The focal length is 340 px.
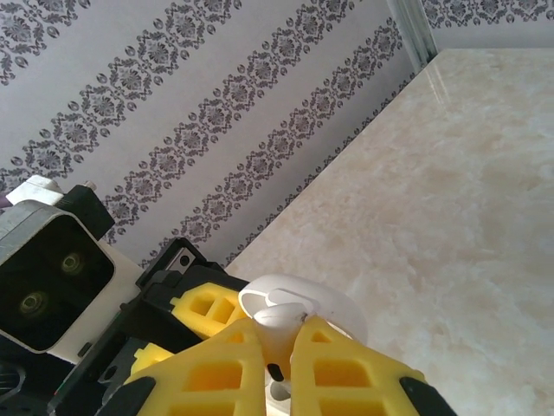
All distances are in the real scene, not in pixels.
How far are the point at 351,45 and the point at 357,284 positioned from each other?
47.7 centimetres

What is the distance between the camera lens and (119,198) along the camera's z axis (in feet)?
1.956

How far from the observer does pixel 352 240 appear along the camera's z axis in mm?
517

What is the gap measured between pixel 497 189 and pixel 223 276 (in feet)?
1.348

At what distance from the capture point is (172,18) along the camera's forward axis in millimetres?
525

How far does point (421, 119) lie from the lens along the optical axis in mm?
590

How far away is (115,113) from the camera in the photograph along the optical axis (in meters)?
0.542

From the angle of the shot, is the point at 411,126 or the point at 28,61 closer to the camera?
the point at 28,61

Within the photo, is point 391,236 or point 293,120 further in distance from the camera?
point 293,120

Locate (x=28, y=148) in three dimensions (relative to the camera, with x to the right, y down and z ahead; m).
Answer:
(-0.376, -0.095, 0.510)

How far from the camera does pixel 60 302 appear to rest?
0.416 ft

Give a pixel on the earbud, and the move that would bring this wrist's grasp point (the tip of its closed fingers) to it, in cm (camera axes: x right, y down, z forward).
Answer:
[277, 316], offset (-0.1, -0.8, -0.6)

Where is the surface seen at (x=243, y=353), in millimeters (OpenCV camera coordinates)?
(-7, 30, 73)

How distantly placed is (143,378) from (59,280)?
83 millimetres

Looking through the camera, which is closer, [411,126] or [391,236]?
[391,236]

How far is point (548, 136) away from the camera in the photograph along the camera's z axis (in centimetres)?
42.8

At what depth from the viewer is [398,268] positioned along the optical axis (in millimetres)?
442

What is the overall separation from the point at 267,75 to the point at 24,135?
401 mm
